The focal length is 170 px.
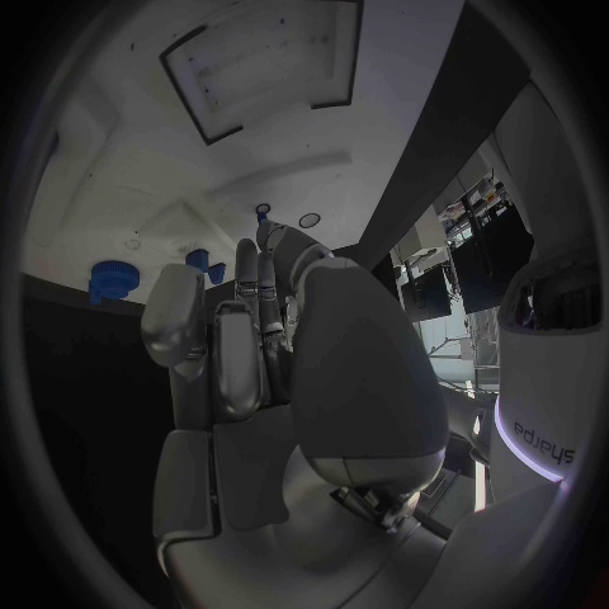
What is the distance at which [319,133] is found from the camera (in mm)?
85

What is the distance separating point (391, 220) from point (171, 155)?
0.258 meters

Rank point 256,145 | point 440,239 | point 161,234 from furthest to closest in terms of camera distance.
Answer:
point 440,239 → point 161,234 → point 256,145

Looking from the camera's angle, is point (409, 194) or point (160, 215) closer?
point (160, 215)

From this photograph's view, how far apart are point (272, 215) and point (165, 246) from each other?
0.104 meters

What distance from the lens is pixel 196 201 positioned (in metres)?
0.104

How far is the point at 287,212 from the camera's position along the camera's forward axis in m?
0.144

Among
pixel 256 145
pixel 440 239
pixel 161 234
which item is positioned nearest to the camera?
pixel 256 145

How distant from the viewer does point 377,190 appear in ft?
0.492

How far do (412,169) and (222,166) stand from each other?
168 mm

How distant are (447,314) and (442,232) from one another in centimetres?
64.6

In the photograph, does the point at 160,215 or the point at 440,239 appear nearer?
the point at 160,215

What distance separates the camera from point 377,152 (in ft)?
0.344

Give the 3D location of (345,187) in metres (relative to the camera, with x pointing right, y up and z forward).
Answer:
(0.040, 0.082, 0.133)

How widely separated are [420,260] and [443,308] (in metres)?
0.601

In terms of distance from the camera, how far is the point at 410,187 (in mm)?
152

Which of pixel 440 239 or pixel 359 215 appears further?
pixel 440 239

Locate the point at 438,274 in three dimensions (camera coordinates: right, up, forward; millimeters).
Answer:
(1283, 220, 1276)

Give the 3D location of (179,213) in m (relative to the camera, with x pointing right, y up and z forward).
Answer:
(-0.093, 0.056, 0.106)

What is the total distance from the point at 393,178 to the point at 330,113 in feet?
0.322

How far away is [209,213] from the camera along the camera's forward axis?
11.8 cm

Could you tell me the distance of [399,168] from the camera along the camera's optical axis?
124 millimetres

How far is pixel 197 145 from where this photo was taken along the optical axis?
0.069 metres
